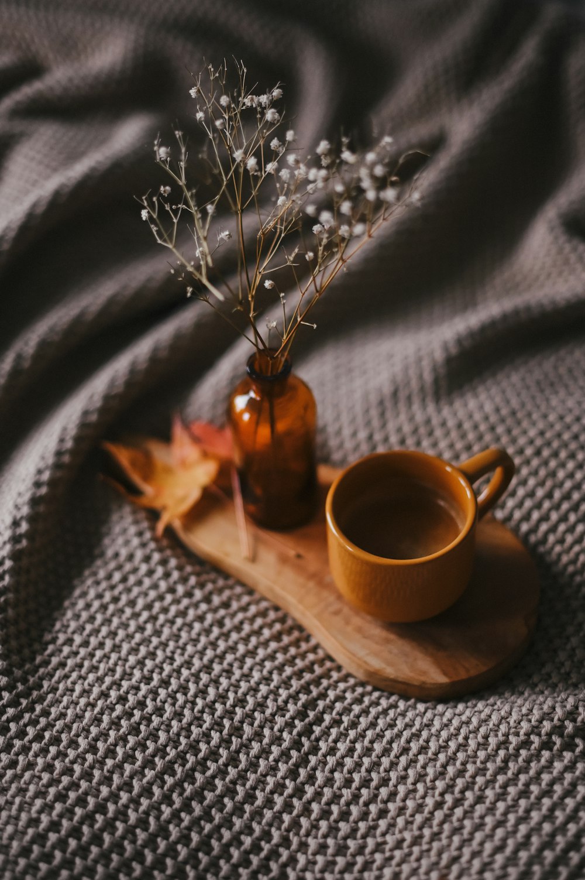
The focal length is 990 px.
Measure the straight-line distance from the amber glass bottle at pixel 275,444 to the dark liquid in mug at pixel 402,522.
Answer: The distance is about 3.3 inches.
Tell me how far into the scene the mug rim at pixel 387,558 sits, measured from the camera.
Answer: Maybe 20.8 inches.
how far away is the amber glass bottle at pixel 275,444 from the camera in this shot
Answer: Maybe 22.5 inches.
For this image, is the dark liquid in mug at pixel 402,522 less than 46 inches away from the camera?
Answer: yes
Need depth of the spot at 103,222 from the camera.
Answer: That's 28.9 inches.
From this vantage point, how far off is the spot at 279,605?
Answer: It's roughly 23.4 inches from the lens.
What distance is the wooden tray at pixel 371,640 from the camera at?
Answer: Depth: 21.7 inches.
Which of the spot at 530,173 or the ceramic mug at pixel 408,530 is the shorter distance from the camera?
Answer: The ceramic mug at pixel 408,530 is in front.
